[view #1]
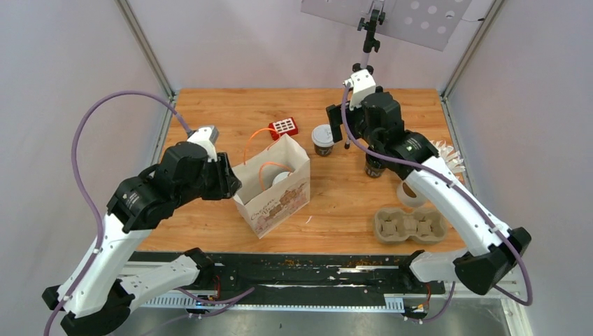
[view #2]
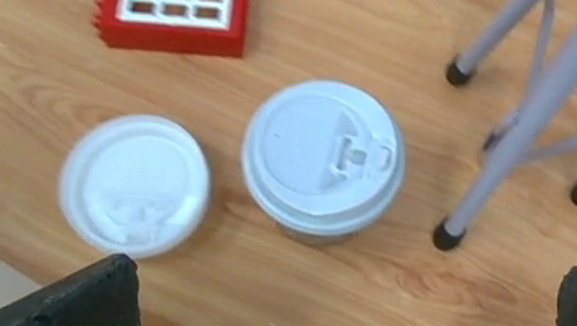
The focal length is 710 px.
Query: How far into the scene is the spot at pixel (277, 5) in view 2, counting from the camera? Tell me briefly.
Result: 53.6 centimetres.
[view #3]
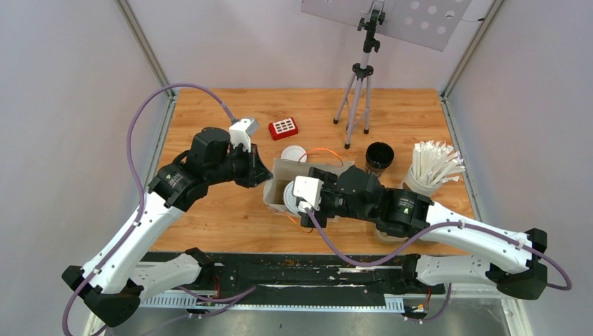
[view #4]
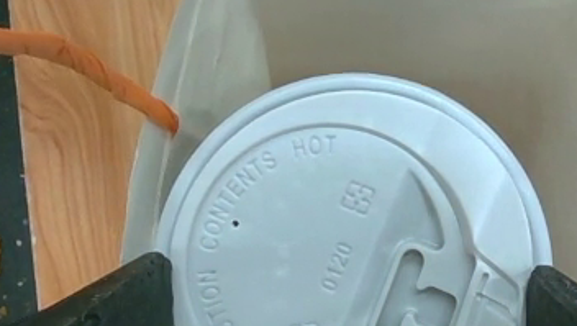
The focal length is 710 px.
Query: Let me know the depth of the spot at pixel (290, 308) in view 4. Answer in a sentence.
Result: Its depth is about 14.5 centimetres.
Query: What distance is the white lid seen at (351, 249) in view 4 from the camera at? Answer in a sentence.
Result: It's roughly 14.5 centimetres from the lens.
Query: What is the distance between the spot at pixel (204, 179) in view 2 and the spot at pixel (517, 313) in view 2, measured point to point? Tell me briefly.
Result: Somewhere around 22.5 centimetres.
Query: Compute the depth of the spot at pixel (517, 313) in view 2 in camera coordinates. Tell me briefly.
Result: Roughly 45.5 centimetres.
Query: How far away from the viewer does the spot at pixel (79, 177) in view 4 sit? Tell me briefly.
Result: 39.7 centimetres or so.
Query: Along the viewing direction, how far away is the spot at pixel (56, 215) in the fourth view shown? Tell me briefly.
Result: About 38.9 centimetres from the camera.
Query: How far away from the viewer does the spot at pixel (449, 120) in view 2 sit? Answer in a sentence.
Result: That's 50.4 centimetres.
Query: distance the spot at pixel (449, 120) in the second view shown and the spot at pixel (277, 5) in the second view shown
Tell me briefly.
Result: Estimated: 15.5 centimetres.
